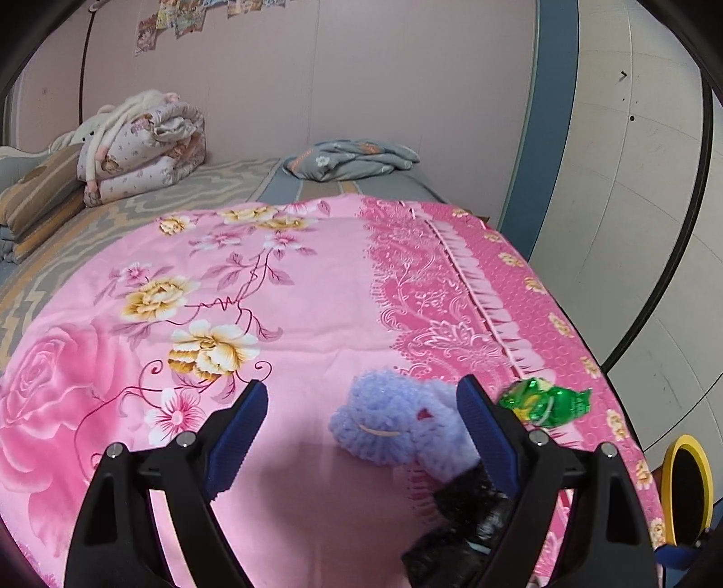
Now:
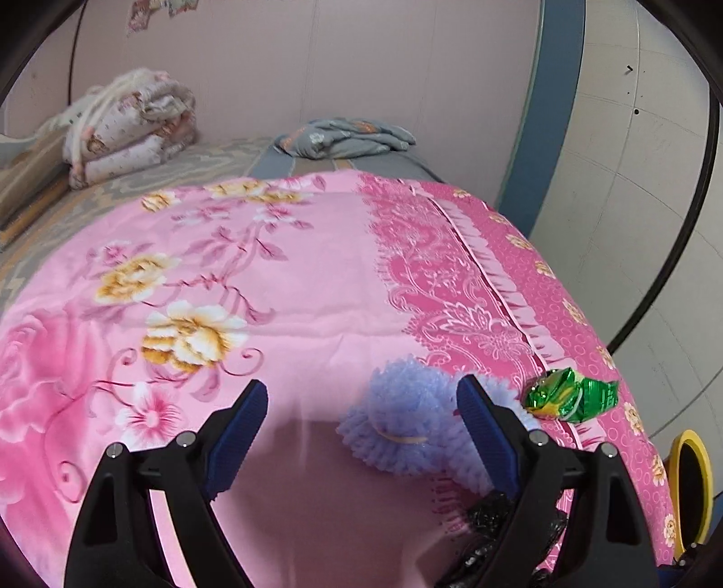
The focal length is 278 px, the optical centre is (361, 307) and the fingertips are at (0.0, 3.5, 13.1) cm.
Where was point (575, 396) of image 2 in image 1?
[545, 403]
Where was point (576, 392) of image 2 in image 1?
[545, 399]
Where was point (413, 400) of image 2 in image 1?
[384, 401]
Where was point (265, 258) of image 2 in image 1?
[274, 282]
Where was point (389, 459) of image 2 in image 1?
[369, 449]
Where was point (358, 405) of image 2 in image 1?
[345, 405]
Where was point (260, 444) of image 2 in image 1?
[263, 444]
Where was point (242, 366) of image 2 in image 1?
[255, 375]
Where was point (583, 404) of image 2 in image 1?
[554, 410]
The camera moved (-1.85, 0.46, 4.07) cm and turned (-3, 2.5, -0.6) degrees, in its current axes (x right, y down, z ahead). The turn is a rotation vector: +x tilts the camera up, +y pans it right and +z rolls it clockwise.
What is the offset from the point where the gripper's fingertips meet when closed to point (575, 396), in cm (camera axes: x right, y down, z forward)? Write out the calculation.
Match in image 1: (545, 403)
Lens distortion: too large to triangulate
Depth ≈ 16.0 cm
Right of the camera ≈ 16.7 cm
Down from the camera ≈ 6.9 cm
Offset = (right, down, depth) − fingertips = (16.7, 6.9, 16.0) − (0.0, 3.5, 13.1) = (16.7, 3.4, 2.9) cm
Between the fingers? no
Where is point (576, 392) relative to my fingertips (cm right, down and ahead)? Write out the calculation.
Match in image 1: (545, 399)
Lens distortion: too large to triangulate
Depth ≈ 15.7 cm
Right of the camera ≈ 16.4 cm
Down from the camera ≈ 6.4 cm
Offset = (right, down, depth) − fingertips = (16.4, 6.4, 15.7) − (0.0, 3.5, 13.1) = (16.4, 2.9, 2.6) cm
Between the fingers? no
